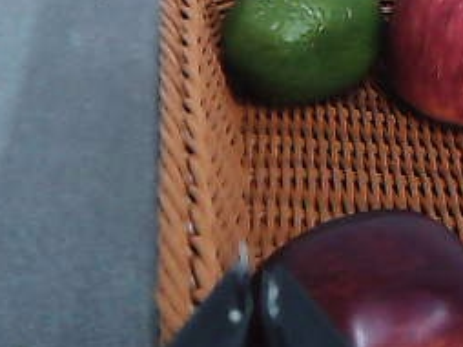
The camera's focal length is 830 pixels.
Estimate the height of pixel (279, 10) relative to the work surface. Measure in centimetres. About 6.0 cm.
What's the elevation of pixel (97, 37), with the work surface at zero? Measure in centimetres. About 0.0 cm.
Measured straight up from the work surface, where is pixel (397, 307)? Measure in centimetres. About 6.8 cm.
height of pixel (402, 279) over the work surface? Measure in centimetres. About 7.0 cm.
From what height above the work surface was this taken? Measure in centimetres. About 21.0 cm.
